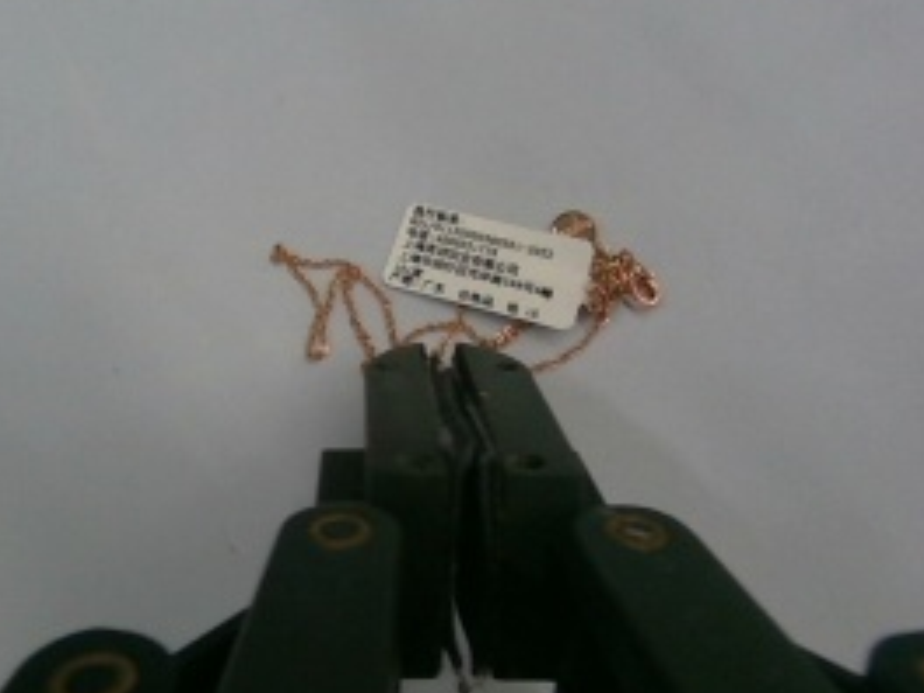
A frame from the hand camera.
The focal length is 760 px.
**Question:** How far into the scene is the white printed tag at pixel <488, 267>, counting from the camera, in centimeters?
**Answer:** 12.0 cm

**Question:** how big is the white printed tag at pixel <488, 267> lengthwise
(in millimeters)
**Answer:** 31 mm

